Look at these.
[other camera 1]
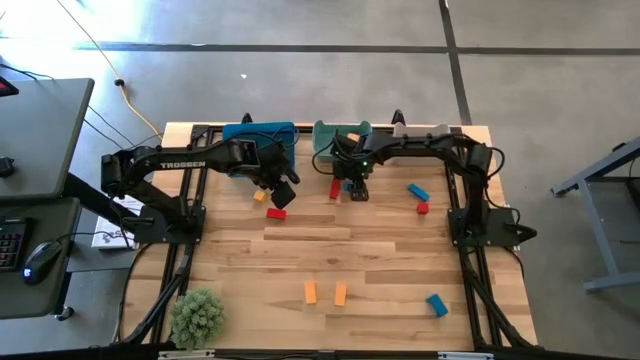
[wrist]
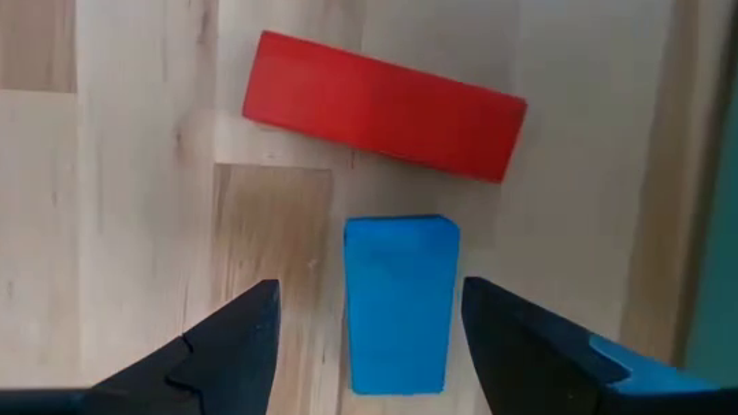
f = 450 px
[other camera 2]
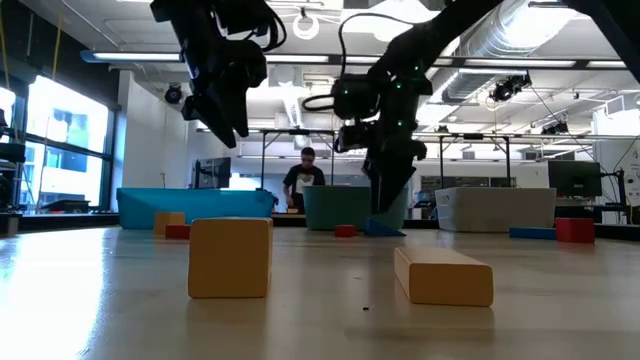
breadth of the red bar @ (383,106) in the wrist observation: 0.9 in.
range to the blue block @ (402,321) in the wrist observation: 5.1 in.
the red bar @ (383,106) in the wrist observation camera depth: 4.7 in.
